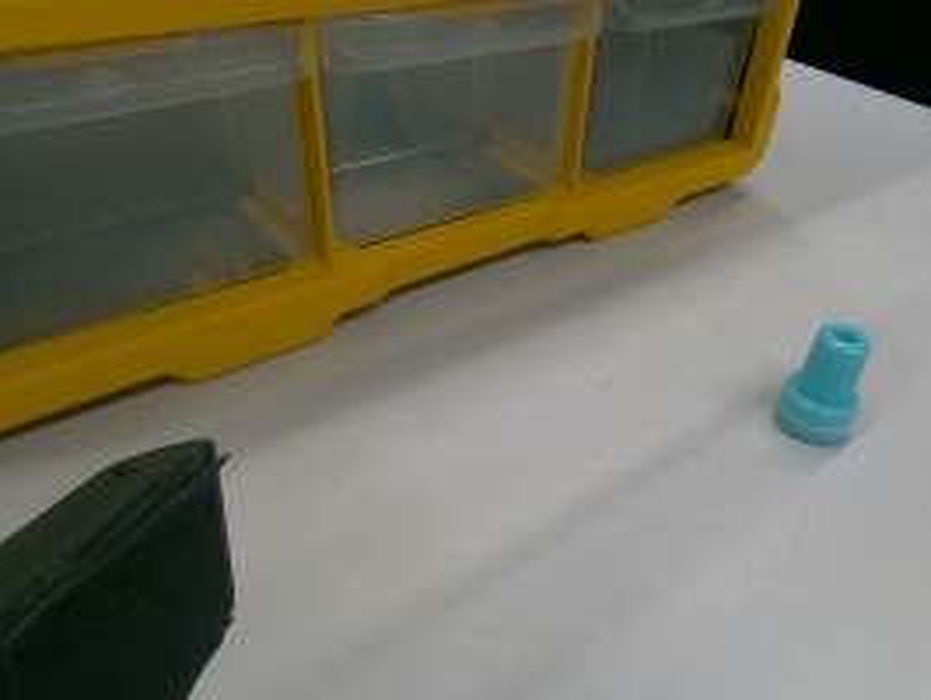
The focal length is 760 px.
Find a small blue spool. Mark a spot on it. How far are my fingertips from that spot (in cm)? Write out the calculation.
Where the fingertips would meet: at (579, 470), depth ≈ 11.4 cm
Small blue spool: at (817, 414), depth ≈ 25.4 cm
Forward = object depth − fingertip depth = 25.4 − 11.4 = 14.0 cm
Right of the fingertips ≈ 9.1 cm
Down from the fingertips ≈ -0.9 cm
Total distance = √(forward² + right² + down²) = √(14.0² + 9.1² + (-0.9)²) = 16.7 cm
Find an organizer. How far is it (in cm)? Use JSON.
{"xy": [110, 187], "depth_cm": 21.9}
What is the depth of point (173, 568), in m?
0.079
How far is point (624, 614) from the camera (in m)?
0.203
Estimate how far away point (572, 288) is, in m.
0.325
